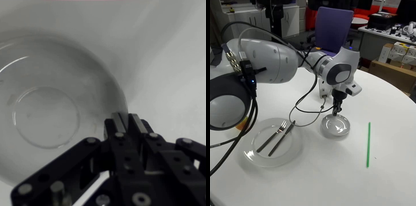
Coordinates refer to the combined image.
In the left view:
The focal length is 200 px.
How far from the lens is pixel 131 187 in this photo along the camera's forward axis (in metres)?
0.077

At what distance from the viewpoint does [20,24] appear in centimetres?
15.7

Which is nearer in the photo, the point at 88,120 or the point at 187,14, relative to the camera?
the point at 187,14

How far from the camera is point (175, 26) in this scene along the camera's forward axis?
167mm

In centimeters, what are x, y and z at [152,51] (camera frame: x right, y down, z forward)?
(4.2, -4.4, 17.2)

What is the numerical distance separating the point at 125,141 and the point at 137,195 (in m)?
0.047

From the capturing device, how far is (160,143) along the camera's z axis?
120 mm

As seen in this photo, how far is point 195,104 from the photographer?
7.44 inches

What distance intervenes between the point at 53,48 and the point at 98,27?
0.042 meters

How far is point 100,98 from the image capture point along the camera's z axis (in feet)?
0.608

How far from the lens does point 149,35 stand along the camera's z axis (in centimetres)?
16.8

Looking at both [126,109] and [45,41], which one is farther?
[126,109]

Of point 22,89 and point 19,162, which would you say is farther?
point 19,162

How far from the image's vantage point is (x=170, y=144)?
0.409 ft

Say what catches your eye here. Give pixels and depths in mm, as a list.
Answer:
- saucer [46,117]: 188 mm

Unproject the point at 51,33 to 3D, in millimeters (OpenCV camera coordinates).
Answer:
(-43, -59, 161)

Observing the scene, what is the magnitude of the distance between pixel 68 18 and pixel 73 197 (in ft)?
0.437

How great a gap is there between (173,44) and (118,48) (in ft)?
0.151
